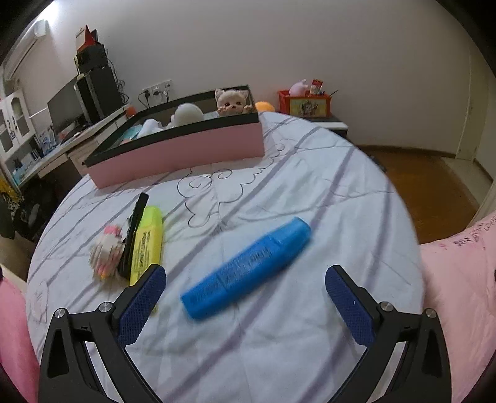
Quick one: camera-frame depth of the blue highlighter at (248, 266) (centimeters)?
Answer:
11.8 centimeters
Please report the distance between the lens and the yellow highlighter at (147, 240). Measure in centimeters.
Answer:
14.6 centimeters
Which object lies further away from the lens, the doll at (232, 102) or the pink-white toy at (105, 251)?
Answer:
The doll
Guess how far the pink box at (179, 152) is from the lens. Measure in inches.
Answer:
8.8 inches
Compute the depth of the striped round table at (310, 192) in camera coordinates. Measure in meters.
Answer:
0.171 meters
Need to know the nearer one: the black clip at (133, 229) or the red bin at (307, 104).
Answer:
The black clip
